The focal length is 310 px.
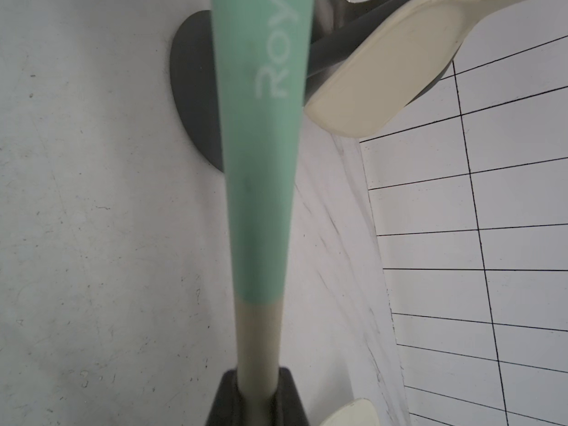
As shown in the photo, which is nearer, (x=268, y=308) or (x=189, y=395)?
(x=268, y=308)

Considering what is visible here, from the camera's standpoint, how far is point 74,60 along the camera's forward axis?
6.64 inches

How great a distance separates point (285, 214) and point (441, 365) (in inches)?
23.09

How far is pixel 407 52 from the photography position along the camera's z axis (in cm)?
17.7

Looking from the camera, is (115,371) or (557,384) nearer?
(115,371)

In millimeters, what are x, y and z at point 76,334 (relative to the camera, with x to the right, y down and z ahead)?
(-114, 62, 158)

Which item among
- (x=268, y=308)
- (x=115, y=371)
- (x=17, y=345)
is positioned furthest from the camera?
(x=115, y=371)

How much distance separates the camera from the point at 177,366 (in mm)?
205

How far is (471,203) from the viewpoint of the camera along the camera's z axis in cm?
47.2

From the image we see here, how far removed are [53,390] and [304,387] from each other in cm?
23.7

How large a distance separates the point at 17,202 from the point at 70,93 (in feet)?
0.214

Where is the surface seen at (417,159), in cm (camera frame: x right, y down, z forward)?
(20.3, -7.7, 49.5)

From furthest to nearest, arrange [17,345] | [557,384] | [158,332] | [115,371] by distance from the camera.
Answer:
1. [557,384]
2. [158,332]
3. [115,371]
4. [17,345]

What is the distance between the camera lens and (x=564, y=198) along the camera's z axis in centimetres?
41.8

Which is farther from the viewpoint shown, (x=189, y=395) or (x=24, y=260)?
(x=189, y=395)

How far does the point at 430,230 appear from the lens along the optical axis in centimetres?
50.9

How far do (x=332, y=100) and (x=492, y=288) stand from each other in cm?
43.8

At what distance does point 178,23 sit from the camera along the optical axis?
0.231 m

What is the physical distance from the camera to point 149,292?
0.194m

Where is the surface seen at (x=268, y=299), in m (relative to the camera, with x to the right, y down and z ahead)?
(-0.004, 0.019, 0.072)

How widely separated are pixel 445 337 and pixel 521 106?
1.095ft

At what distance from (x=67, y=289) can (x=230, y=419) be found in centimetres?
13.5

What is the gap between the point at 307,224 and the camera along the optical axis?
13.90 inches
